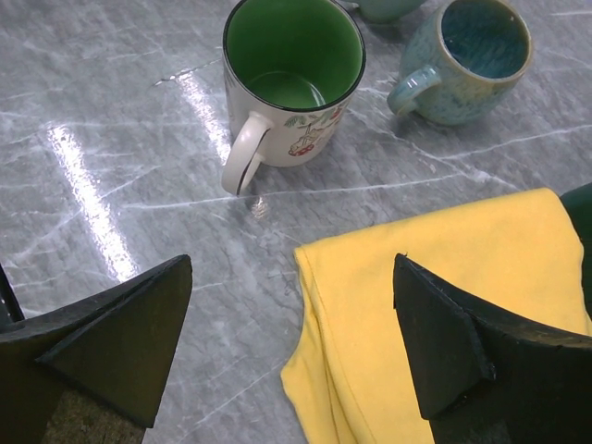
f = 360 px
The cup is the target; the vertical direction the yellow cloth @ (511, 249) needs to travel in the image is up.
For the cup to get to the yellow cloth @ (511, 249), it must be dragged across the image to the right.
